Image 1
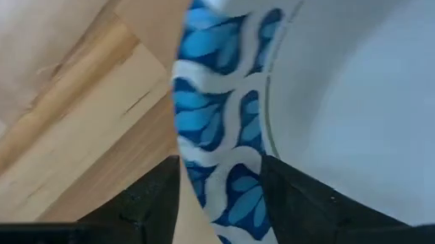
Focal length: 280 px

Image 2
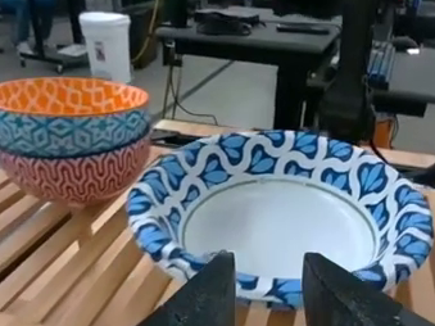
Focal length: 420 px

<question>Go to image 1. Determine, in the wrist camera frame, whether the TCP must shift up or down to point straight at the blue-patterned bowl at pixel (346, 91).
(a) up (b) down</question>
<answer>(a)</answer>
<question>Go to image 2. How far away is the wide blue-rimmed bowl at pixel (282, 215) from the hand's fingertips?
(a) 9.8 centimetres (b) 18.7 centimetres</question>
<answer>(b)</answer>
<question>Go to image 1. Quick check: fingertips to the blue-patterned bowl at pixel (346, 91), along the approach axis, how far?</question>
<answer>1.1 centimetres.</answer>
